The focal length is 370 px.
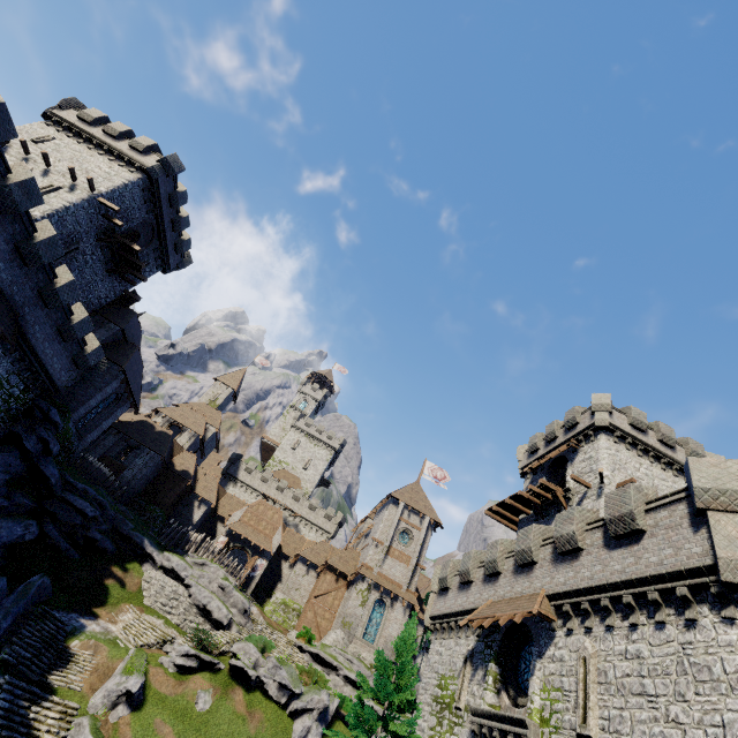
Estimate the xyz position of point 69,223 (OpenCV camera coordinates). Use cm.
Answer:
(-2126, -1036, 2622)

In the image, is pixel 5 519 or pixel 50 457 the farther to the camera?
pixel 50 457

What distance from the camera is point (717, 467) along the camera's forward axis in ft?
39.2

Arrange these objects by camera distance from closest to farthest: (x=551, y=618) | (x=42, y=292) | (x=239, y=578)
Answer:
(x=551, y=618) < (x=42, y=292) < (x=239, y=578)

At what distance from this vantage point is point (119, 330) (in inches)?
1268

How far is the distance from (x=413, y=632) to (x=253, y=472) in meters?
46.0

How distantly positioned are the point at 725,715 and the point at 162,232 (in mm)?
43189

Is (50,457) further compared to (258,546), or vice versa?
(258,546)

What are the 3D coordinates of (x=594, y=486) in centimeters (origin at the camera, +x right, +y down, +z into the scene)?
(1587, 824, 2597)

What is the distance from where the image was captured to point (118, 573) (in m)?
28.9

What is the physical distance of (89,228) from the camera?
2781 centimetres

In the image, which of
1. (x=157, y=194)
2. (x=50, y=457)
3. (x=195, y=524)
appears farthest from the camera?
(x=195, y=524)

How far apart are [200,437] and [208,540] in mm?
14565

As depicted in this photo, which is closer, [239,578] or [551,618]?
[551,618]

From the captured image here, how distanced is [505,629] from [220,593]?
81.2 ft

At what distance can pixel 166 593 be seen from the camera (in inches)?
1177

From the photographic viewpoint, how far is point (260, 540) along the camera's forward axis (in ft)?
136

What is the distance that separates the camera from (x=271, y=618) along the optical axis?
3750cm

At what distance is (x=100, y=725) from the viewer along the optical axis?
727 inches

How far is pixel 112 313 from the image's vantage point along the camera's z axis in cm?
3319

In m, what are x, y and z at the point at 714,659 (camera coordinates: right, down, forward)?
(9.21, 7.73, 9.84)

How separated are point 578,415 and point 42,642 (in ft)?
128

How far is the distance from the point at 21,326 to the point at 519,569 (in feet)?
97.4
